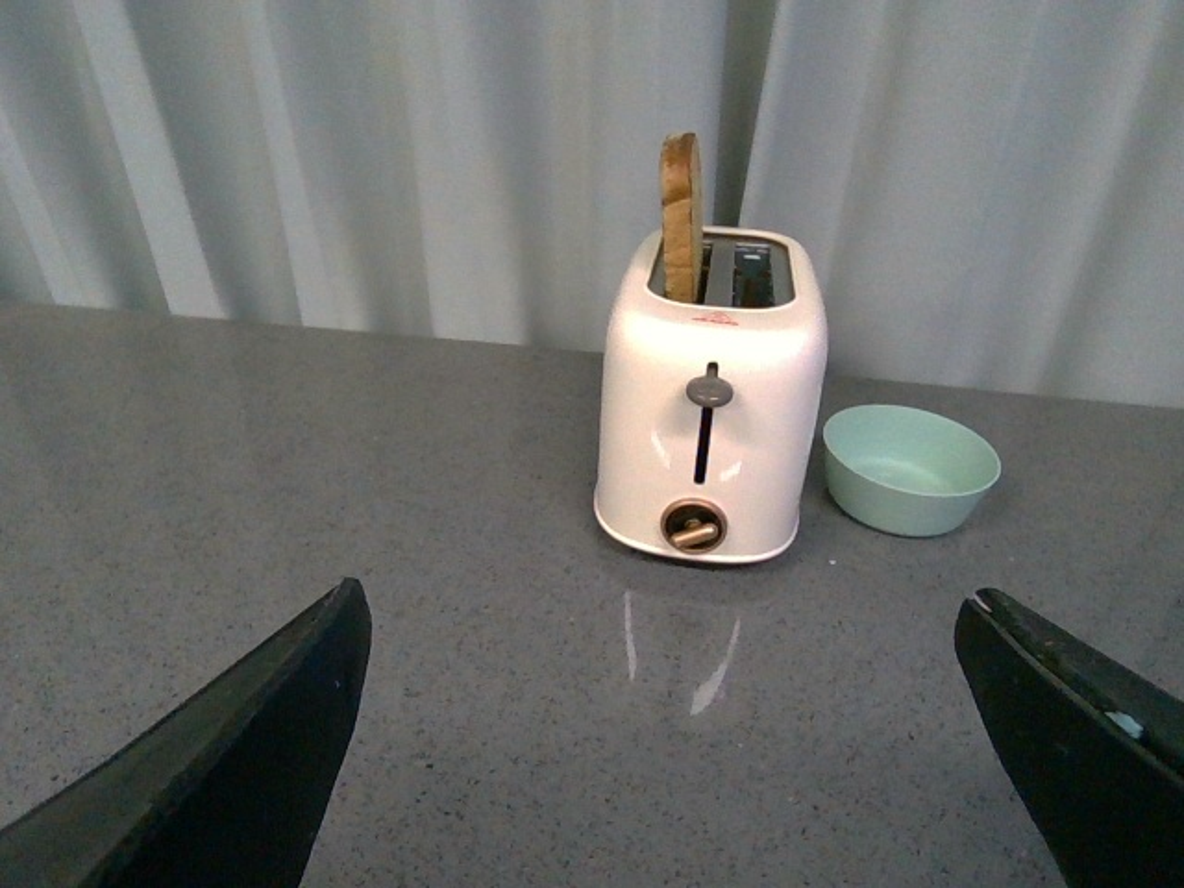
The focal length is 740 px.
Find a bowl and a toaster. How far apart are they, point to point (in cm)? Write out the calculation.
Bowl: pixel (911, 468), depth ≈ 57.5 cm
Toaster: pixel (713, 426), depth ≈ 39.9 cm
Gap in the image plane ≈ 18.6 cm
Depth gap = 57.5 − 39.9 = 17.6 cm
Distance = √(gap in the image plane² + depth gap²) = √(18.6² + 17.6²) = 25.6 cm
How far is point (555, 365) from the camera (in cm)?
73.5
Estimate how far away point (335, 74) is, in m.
0.65
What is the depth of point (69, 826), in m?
0.06
